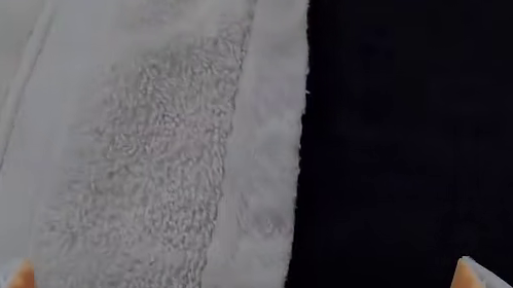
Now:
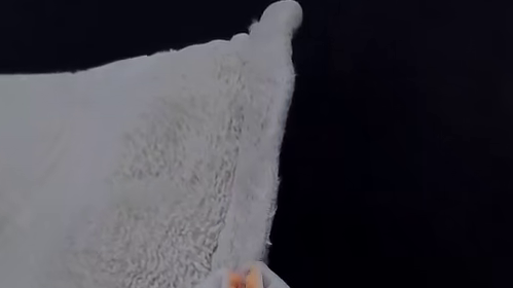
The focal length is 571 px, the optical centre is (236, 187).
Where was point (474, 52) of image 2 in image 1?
[489, 109]
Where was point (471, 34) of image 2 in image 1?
[484, 81]
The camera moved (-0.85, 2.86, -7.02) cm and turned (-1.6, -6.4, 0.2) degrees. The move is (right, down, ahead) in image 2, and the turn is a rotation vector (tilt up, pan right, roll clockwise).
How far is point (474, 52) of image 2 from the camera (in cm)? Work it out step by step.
Match in image 1: (489, 109)
Lens distortion: too large to triangulate
Estimated depth ≈ 20.8 cm
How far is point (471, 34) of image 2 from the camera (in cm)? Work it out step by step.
Match in image 1: (484, 81)
Lens distortion: too large to triangulate
Estimated depth ≈ 21.2 cm
